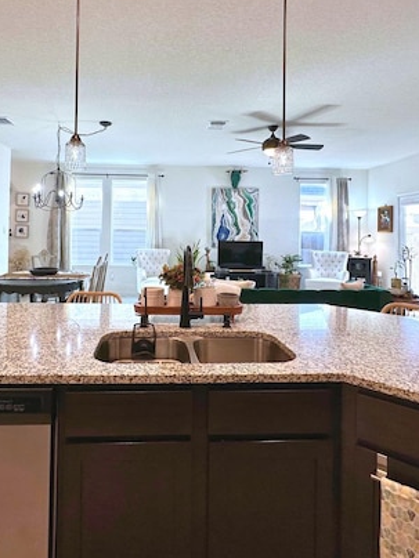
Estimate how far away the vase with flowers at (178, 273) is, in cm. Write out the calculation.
Opposite edges: (190, 247), (190, 293)
Real size: about 23.6 cm
Size in the image = 293 - 247 = 46 px
Focal length: about 390 px
Depth = focal length * real size / size in the image = 390 * 23.6 / 46 = 200.1 cm
